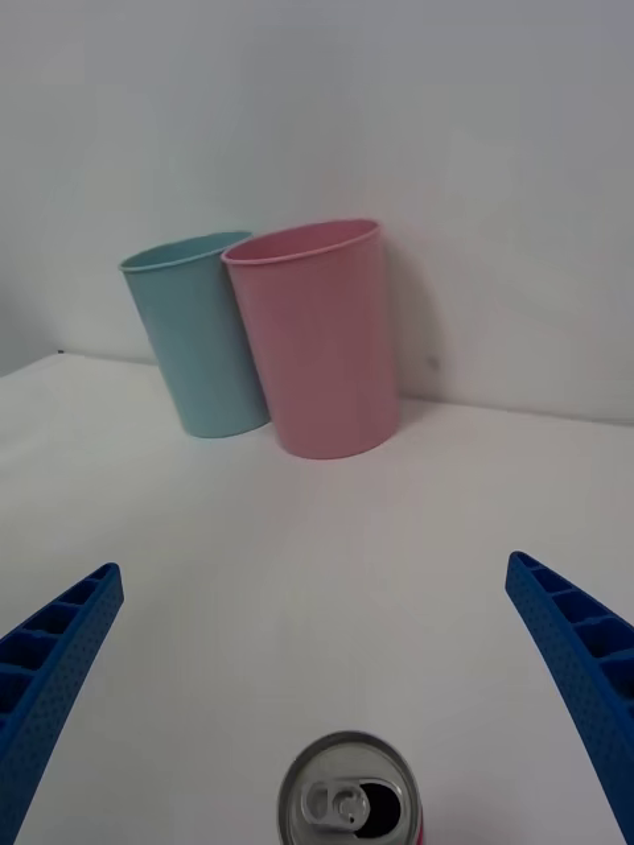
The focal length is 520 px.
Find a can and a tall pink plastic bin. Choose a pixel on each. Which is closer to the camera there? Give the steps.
Can: pixel (344, 787), depth: about 19.0 cm
Tall pink plastic bin: pixel (316, 321), depth: about 49.0 cm
Comparison: 19.0 < 49.0
Closer to the camera: can
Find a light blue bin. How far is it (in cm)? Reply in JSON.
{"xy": [188, 306], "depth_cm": 57.1}
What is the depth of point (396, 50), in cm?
47.0
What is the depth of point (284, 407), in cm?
55.9
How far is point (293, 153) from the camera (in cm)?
58.0
